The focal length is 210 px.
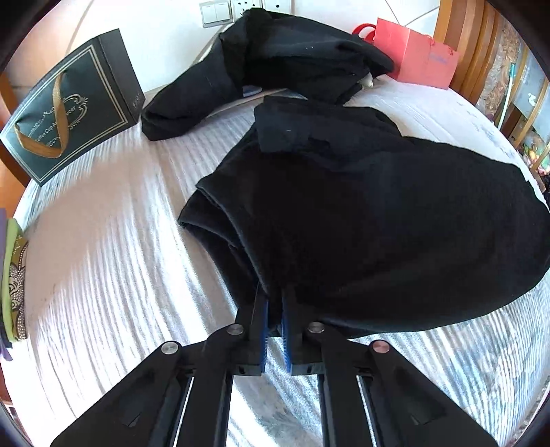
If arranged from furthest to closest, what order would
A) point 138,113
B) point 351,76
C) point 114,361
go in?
point 138,113 → point 351,76 → point 114,361

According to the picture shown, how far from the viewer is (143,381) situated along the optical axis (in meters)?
0.048

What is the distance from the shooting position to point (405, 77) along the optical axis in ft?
0.976

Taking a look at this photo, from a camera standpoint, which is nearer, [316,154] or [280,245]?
[280,245]

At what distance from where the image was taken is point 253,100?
0.808 feet

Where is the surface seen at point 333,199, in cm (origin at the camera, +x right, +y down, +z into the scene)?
(5.2, -2.9, 17.1)

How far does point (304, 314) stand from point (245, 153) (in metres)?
0.153

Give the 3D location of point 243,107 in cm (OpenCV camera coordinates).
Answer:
(-3.6, -16.5, 23.9)

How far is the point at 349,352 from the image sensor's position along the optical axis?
0.064m

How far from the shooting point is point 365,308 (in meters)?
0.124

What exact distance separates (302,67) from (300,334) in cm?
26.9

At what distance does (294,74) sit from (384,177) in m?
0.169

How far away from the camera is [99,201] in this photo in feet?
0.598

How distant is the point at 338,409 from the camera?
4.1 cm

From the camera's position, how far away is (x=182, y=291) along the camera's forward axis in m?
0.141

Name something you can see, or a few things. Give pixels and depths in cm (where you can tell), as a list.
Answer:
- black garment (361, 213): 16.3 cm
- red paper bag (416, 58)
- dark gift bag (72, 117)

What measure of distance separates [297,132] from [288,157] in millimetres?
25

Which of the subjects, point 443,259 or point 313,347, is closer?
point 313,347
